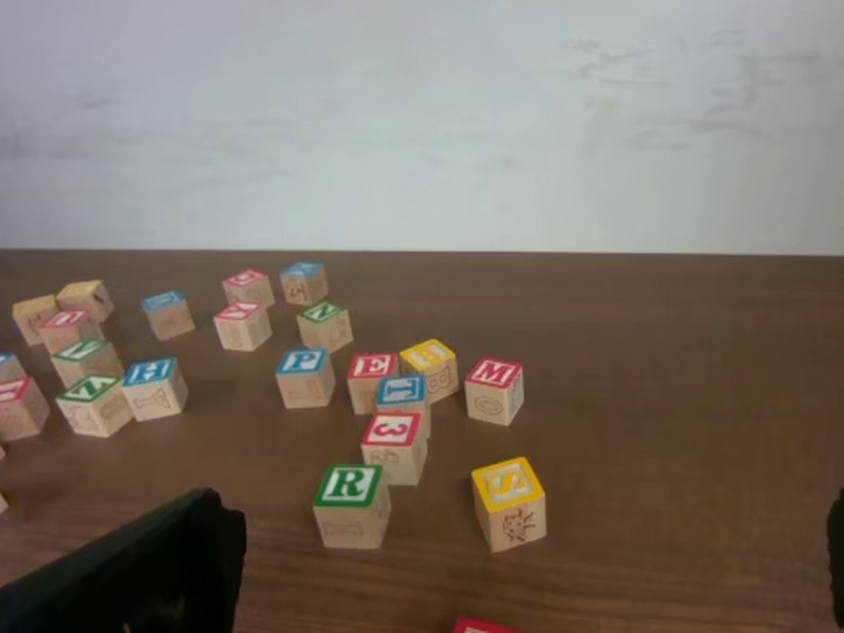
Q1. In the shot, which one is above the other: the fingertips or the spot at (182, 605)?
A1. The fingertips.

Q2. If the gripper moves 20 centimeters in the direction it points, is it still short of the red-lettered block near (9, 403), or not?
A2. yes

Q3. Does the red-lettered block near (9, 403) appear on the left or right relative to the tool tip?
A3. left

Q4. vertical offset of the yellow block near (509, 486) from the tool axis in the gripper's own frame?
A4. 13.0 centimeters down.

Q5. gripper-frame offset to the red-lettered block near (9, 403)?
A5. 33.6 centimeters left; 14.1 centimeters down; 24.7 centimeters forward.

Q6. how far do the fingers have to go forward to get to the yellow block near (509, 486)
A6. 15.8 centimeters forward.

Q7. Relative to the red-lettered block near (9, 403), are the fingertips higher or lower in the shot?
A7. Lower.

